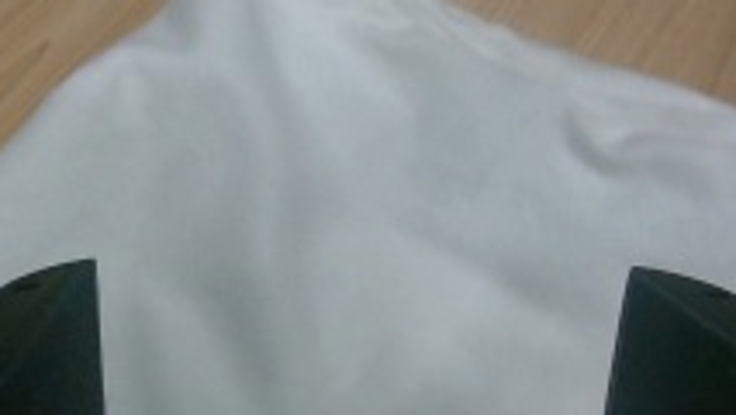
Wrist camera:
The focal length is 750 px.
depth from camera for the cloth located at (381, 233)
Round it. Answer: It's about 16 centimeters away.
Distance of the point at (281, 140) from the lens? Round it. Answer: The camera is 17 centimeters from the point at (281, 140).
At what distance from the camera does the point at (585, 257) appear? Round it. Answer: The depth is 15 centimeters.
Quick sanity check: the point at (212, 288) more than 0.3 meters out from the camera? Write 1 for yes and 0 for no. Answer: 0
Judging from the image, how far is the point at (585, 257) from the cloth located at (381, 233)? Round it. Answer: Roughly 4 centimeters in a straight line.
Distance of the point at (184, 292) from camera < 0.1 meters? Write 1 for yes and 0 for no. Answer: 0
